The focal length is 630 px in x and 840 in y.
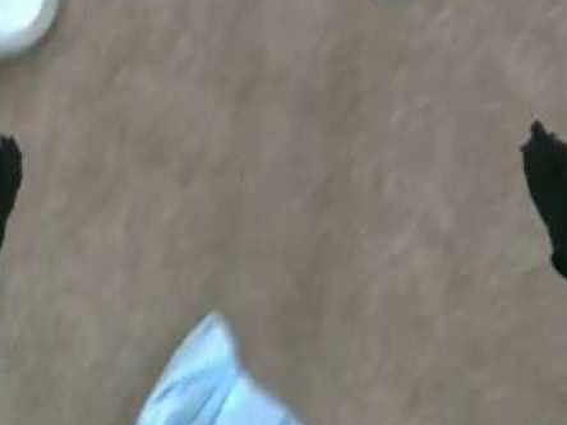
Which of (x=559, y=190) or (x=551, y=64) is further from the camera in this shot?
(x=551, y=64)

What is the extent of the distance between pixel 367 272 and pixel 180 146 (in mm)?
133

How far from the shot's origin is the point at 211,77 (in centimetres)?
41.8

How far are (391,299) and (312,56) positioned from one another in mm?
135

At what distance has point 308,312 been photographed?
38.5cm

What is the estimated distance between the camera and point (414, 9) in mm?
452

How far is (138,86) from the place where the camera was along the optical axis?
410 mm

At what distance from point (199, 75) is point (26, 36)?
0.382 feet

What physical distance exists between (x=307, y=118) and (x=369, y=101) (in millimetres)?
45

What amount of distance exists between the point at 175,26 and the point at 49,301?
164 millimetres

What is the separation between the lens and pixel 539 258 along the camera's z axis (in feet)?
1.357

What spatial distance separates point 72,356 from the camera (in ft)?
1.180

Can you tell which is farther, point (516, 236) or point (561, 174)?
point (516, 236)

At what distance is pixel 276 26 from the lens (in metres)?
0.435

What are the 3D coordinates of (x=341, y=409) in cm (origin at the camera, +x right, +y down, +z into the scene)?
(3.3, 8.5, 37.2)

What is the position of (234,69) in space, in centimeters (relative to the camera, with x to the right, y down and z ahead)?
(-3.4, -7.4, 42.2)

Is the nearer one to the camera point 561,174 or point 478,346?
point 561,174

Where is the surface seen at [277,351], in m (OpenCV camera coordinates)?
(-0.004, 0.061, 0.376)

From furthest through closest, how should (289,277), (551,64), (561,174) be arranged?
(551,64) > (289,277) > (561,174)

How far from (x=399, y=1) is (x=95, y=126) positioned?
8.89 inches

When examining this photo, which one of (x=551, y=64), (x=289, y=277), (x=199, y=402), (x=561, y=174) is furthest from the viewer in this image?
(x=551, y=64)

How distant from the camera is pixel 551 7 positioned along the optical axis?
18.36 inches

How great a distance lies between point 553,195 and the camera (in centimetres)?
12.0
